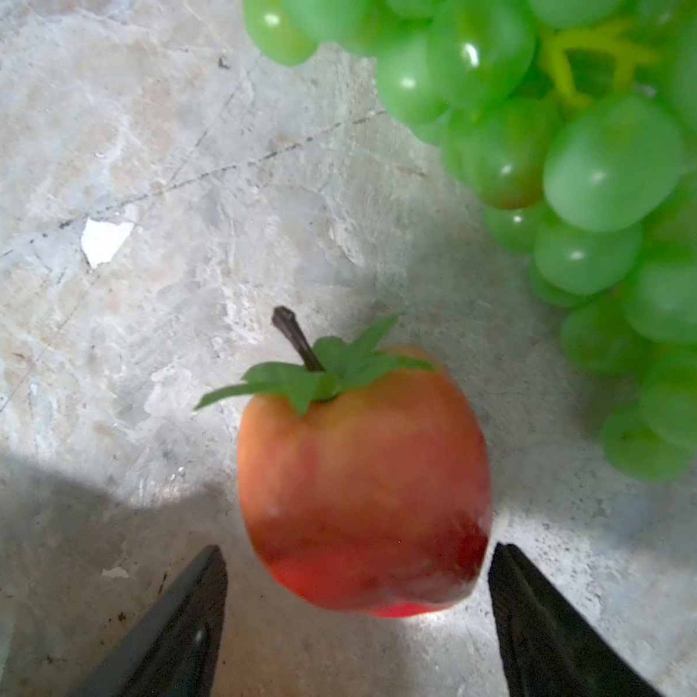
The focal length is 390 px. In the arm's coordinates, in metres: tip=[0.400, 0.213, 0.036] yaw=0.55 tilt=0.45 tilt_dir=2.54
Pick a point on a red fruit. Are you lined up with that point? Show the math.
Red fruit: pixel (363, 482)
Going straight down, the gripper lands at: (352, 566)
Gap right in the picture ≈ 0.006 m
Gap up in the picture ≈ 0.028 m
Picture right, in the arm's axes = (cos(yaw), sin(yaw)) = (cos(0.55), sin(0.55)) = (0.853, 0.523)
Picture up, in the arm's axes = (-sin(yaw), cos(yaw)) = (-0.523, 0.853)
Move = gap right × picture right + gap up × picture up = 0.006 × (0.853, 0.523) + 0.028 × (-0.523, 0.853) = (-0.010, 0.027) m
New position = tip + move = (0.400, 0.213) + (-0.010, 0.027) = (0.390, 0.240) m
Length of the move = √((-0.010)² + 0.027²) = 0.029 m
Lined up (within 0.02 m)? 0.029 ≥ 0.02, so no
